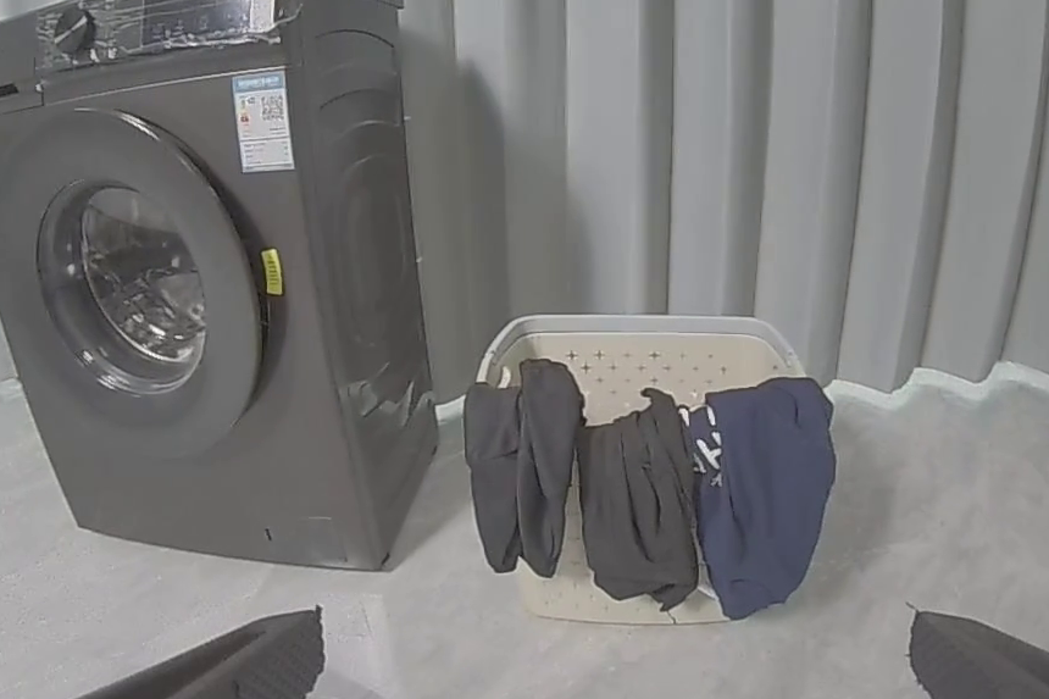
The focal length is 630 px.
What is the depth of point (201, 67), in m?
0.611
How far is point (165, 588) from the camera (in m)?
0.799
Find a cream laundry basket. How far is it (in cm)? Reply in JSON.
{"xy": [694, 356], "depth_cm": 90.2}
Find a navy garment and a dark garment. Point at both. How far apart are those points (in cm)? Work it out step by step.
Navy garment: pixel (760, 440), depth ~ 63.0 cm
Dark garment: pixel (630, 460), depth ~ 64.5 cm
Offset across the image ~ 13.5 cm
Depth offset = 64.5 - 63.0 = 1.5 cm
Distance = sqrt(offset across the image**2 + depth offset**2) = sqrt(13.5**2 + 1.5**2) = 13.6 cm
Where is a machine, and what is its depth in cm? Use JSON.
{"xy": [182, 155], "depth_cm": 61.3}
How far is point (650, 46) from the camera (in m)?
1.100
